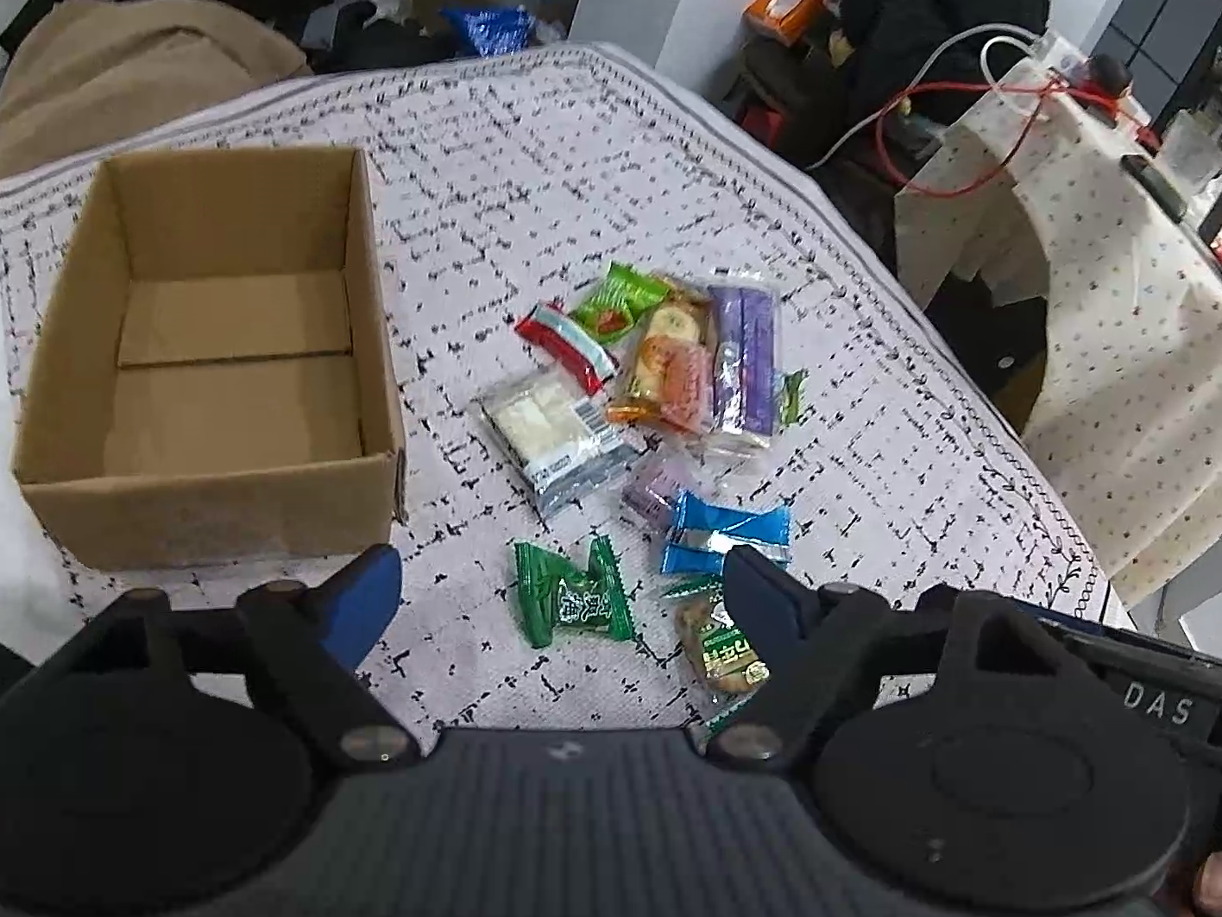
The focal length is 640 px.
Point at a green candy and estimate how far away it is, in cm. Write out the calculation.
Pixel: (573, 598)
Edge pixels: (516, 596), (624, 587)
Apparent span = √((624 - 516)² + (596 - 587)²) = 108 px
Real span ≈ 5.3 cm
Depth = focal length × real span / apparent span = 640 × 5.3 / 108 = 31.4 cm
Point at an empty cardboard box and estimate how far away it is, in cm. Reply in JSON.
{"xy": [211, 352], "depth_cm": 32.8}
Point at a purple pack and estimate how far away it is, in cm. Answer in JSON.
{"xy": [746, 361], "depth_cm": 38.7}
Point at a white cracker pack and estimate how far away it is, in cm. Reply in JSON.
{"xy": [556, 439], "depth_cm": 35.3}
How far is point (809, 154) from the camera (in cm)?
91.7
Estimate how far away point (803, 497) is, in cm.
39.0
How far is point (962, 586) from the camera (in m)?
0.374
